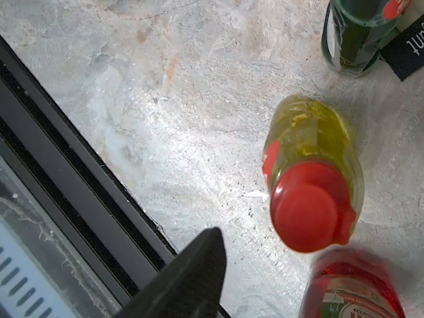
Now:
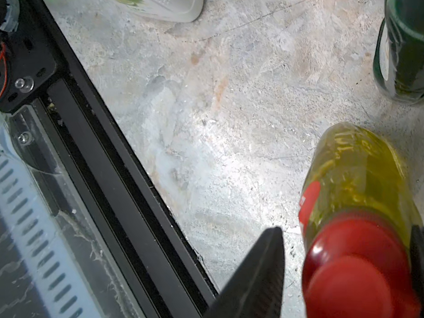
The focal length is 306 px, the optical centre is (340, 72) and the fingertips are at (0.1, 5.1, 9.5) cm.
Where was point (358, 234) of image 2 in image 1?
[312, 171]
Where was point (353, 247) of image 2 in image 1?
[308, 180]
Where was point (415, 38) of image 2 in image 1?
[355, 23]
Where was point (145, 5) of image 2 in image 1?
out of view
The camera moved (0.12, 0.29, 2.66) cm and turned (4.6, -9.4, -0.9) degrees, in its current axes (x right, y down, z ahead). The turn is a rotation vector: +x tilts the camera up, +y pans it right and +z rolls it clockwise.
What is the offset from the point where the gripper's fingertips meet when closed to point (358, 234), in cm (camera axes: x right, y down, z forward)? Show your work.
Same point in image 1: (312, 171)
Lens distortion: small, but non-square pixels can throw off triangulation
Estimated depth ≈ 7.8 cm
Right of the camera ≈ 0.5 cm
Down from the camera ≈ 3.8 cm
Offset = (right, down, depth) − fingertips = (0.5, 3.8, 7.8) − (0.1, 5.1, 9.5) = (0.4, -1.3, -1.7) cm
Between the fingers? no
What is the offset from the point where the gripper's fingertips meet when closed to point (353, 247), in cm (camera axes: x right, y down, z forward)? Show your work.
Same point in image 1: (308, 180)
Lens distortion: small
With the camera's turn undone = (308, 180) rotated by (-4.6, 9.4, 0.9) degrees = (356, 208)
Parallax in y = 208 − 247 = -39 px
Pixels from centre = 208 − 72 = 136 px
Depth = (focal length × move down − pixels from centre × move ahead) / parallax = (306 × 0.29 − 136 × 2.66) / (-39) = (88.74 − 361.76) / (-39) = -273.02 / (-39) = 7.0 cm
Right of the camera ≈ 0.3 cm
Down from the camera ≈ 3.8 cm
Offset = (right, down, depth) − fingertips = (0.3, 3.8, 7.0) − (0.1, 5.1, 9.5) = (0.2, -1.3, -2.5) cm
Between the fingers? no
